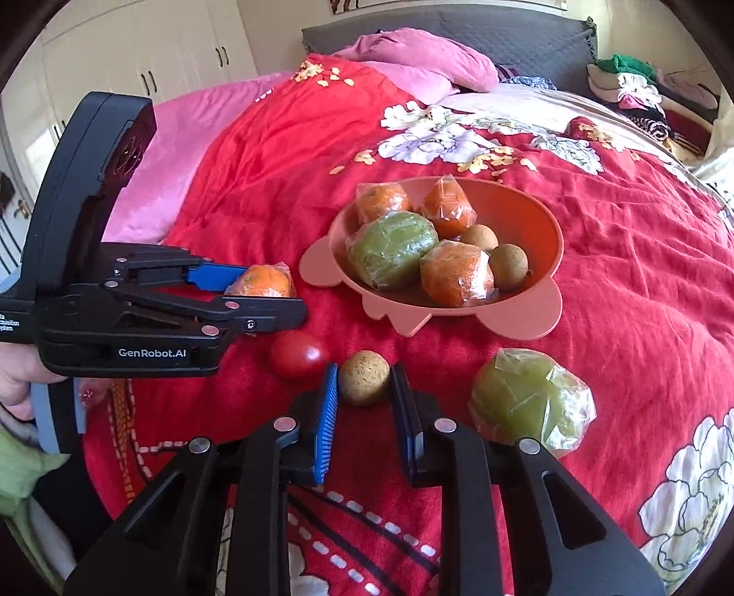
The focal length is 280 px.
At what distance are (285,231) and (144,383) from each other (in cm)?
16.2

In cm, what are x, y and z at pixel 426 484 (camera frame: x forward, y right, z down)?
(6.5, 1.7, 5.1)

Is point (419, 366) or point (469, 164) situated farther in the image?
point (469, 164)

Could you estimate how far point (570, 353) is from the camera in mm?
104

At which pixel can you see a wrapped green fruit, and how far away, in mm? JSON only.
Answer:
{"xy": [527, 399], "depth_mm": 78}

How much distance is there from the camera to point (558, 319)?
10.8 centimetres

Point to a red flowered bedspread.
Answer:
[642, 298]

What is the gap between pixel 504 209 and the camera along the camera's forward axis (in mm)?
176

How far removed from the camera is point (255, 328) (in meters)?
0.13

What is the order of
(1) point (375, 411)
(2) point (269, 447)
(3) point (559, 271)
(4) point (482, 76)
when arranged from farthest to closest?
(4) point (482, 76), (3) point (559, 271), (1) point (375, 411), (2) point (269, 447)

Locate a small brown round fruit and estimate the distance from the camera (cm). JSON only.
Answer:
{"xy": [364, 376], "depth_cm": 11.2}

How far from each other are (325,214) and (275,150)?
0.20 metres

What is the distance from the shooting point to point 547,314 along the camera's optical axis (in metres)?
0.11

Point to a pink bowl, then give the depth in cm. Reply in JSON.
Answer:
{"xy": [545, 215], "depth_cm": 15.0}

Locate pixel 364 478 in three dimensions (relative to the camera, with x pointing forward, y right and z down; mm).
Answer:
(99, 0, 73)

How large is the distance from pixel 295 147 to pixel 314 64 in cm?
21.0

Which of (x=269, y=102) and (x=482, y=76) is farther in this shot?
(x=482, y=76)

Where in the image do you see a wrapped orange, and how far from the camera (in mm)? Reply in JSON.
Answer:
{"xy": [266, 281], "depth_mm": 157}

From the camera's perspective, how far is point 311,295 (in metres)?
0.17

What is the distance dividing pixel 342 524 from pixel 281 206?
0.848 ft

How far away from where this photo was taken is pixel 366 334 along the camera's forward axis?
0.14 metres

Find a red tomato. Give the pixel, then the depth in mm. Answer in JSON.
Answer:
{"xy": [298, 353], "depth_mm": 129}

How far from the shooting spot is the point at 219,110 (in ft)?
1.07
